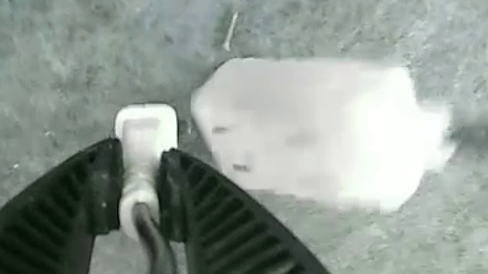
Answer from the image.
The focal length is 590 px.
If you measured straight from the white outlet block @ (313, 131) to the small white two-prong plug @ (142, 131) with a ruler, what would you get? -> ~2.0 in.
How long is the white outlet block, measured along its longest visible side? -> ~3.1 in.
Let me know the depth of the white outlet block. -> ~6.7 in.
